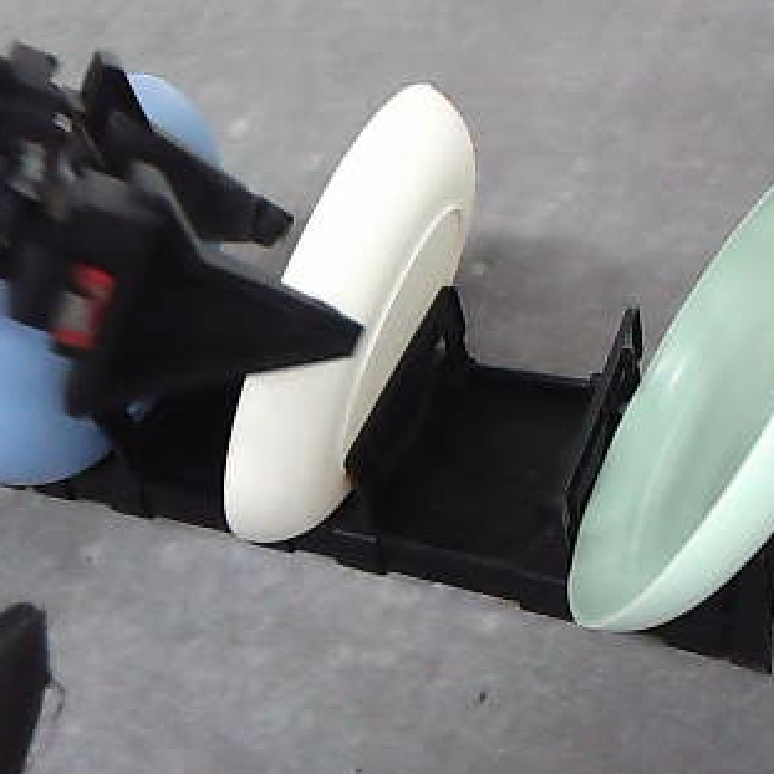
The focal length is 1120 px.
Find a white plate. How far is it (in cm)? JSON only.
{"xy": [387, 227], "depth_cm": 39.6}
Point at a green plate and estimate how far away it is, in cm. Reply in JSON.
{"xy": [757, 372], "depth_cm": 45.1}
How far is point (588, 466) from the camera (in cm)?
46.1
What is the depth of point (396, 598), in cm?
49.0
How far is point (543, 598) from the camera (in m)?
0.462
